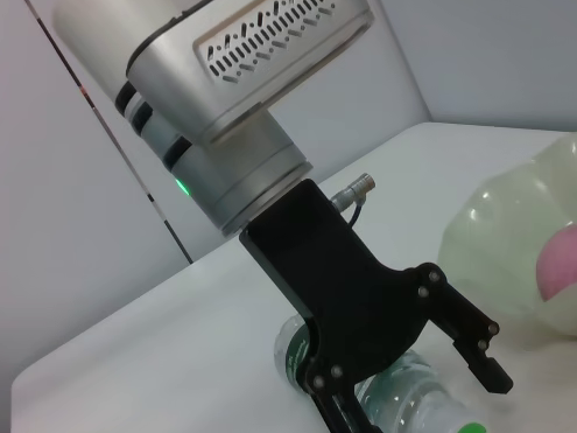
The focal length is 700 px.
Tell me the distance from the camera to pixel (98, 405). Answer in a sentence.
It's about 64.4 centimetres away.

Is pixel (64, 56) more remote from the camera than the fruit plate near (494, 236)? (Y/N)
Y

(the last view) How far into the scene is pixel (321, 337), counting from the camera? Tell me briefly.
Maybe 33.2 centimetres.

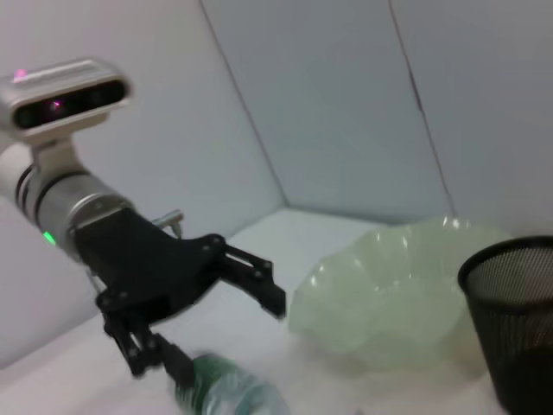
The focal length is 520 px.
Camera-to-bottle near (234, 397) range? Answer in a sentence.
The bottle near (234, 397) sits about 41.0 centimetres away.

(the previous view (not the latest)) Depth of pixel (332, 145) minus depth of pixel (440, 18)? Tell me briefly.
12.7 centimetres behind.

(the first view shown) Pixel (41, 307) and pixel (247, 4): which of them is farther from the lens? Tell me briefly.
Probably pixel (41, 307).

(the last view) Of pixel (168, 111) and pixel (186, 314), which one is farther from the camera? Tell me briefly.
Pixel (168, 111), I'd say.

